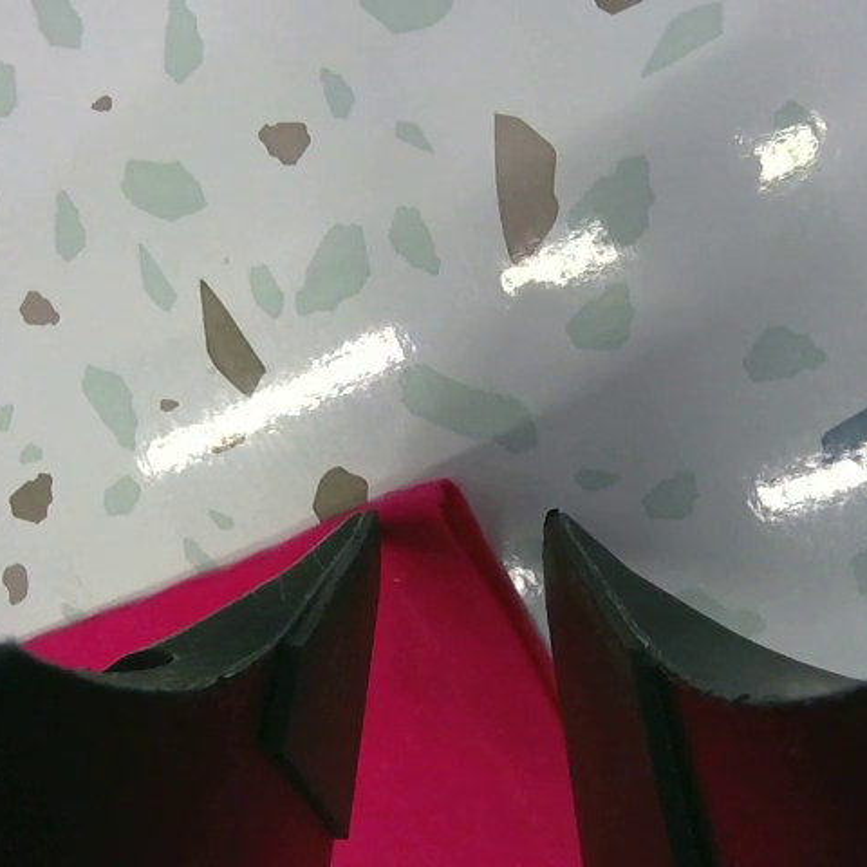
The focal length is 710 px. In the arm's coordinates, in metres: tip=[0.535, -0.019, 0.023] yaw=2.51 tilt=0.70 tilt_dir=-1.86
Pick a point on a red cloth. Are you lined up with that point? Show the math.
Red cloth: at (461, 786)
Where the gripper would land if lowered vertically: (468, 519)
Gap right in the image ≈ -0.003 m
Gap up in the image ≈ -0.073 m
Image right, in the arm's axes = (cos(yaw), sin(yaw)) = (cos(2.51), sin(2.51)) = (-0.807, 0.590)
Image up, in the arm's axes = (-sin(yaw), cos(yaw)) = (-0.590, -0.807)
Move = gap right × image right + gap up × image up = -0.003 × (-0.807, 0.590) + (-0.073) × (-0.590, -0.807) = (0.045, 0.057) m
Goal = tip + move = (0.535, -0.019) + (0.045, 0.057) = (0.580, 0.038) m
Distance to move = √(0.045² + 0.057²) = 0.073 m
Lined up (within 0.02 m)? 0.073 ≥ 0.02, so no
